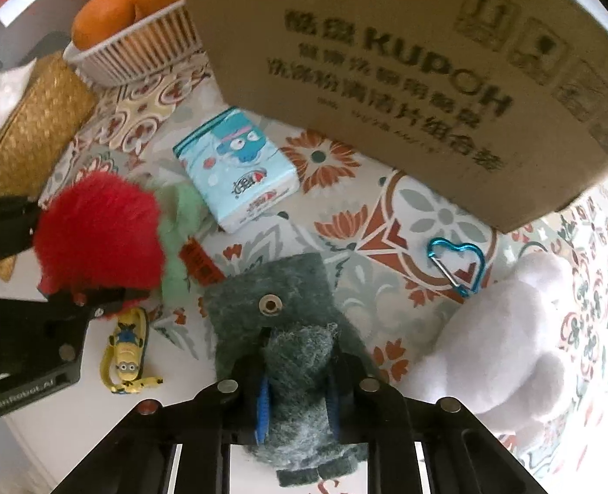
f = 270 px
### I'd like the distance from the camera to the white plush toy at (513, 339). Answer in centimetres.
8.6 centimetres

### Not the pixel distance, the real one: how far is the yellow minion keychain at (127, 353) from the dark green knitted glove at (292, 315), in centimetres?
10.1 centimetres

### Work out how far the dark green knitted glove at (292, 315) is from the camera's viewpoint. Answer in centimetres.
12.3 centimetres

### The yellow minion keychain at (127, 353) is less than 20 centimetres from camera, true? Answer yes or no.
yes

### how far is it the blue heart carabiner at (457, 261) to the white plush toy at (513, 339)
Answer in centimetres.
6.9 centimetres

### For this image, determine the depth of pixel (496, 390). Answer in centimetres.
8.4 centimetres

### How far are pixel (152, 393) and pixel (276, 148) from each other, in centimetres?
17.1 centimetres

